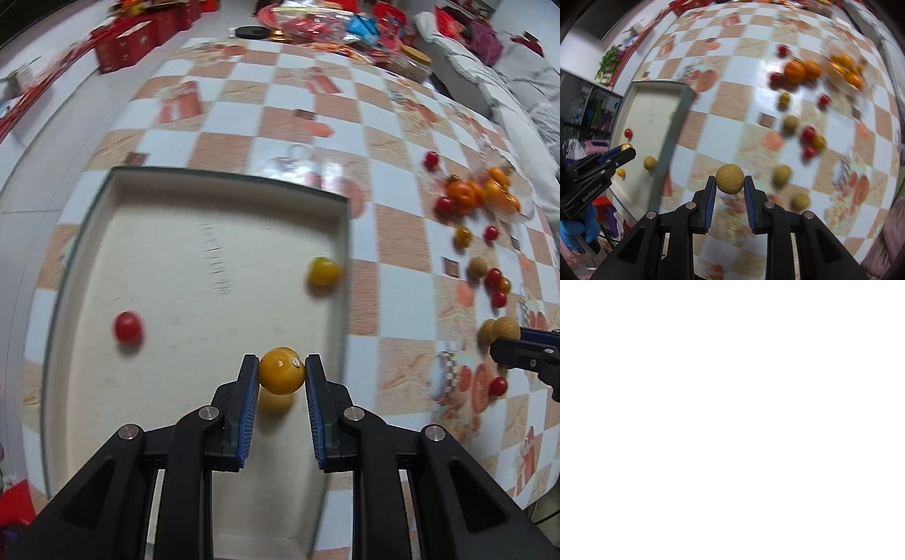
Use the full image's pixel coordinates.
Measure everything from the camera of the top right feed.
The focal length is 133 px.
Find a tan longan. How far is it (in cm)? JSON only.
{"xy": [729, 181], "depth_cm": 10.7}
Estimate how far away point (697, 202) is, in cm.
8.1
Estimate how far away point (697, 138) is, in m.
0.217
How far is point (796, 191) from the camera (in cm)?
16.8
